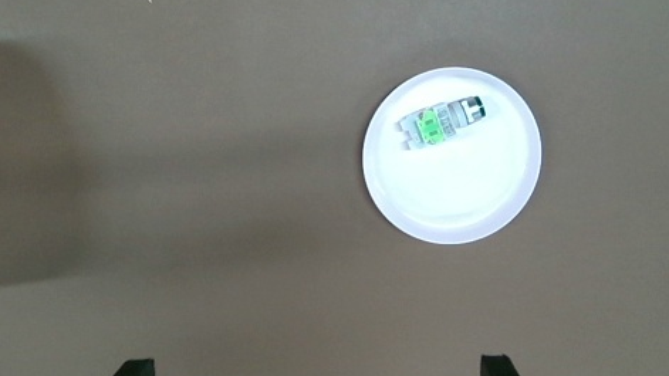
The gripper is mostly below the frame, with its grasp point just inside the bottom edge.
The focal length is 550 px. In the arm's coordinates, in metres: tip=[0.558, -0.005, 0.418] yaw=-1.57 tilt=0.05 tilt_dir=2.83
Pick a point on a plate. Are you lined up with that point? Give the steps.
Plate: at (452, 200)
Where the gripper would land: (346, 159)
Offset right in the image: about 0.112 m
Offset up in the image: about -0.046 m
Image right, in the arm's axes = (cos(yaw), sin(yaw)) = (cos(-1.57), sin(-1.57)) = (0.001, -1.000)
Image up, in the arm's axes = (-sin(yaw), cos(yaw)) = (1.000, 0.001)
Move = offset right * image right + offset up * image up = 0.112 * (0.001, -1.000) + (-0.046) * (1.000, 0.001) = (-0.046, -0.112) m
Target = tip + move = (0.558, -0.005) + (-0.046, -0.112) = (0.512, -0.117) m
Length of the move = sqrt((-0.046)^2 + (-0.112)^2) = 0.121 m
Lined up (within 0.02 m)? 0.121 >= 0.02, so no
